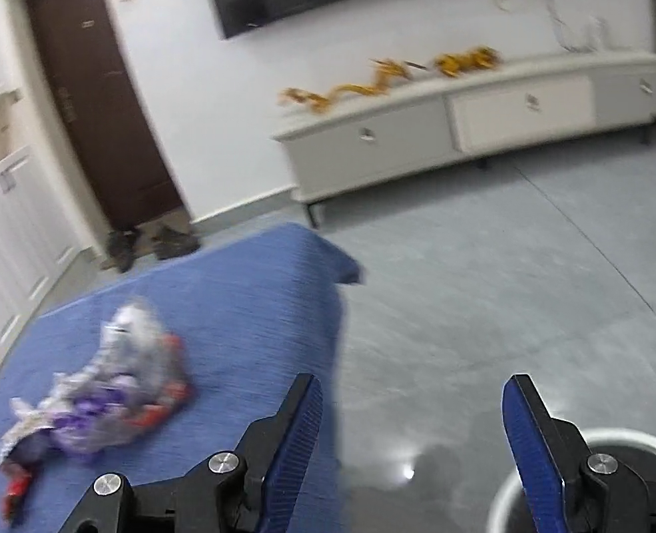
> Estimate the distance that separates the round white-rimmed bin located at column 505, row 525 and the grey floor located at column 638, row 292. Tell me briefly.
About 75.7 centimetres apart.
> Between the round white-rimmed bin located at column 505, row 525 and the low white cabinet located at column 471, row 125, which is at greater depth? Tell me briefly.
Farther: the low white cabinet
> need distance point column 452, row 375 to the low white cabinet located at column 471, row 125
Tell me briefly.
That's roughly 98.1 centimetres.
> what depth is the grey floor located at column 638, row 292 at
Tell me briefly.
78.4 centimetres from the camera.
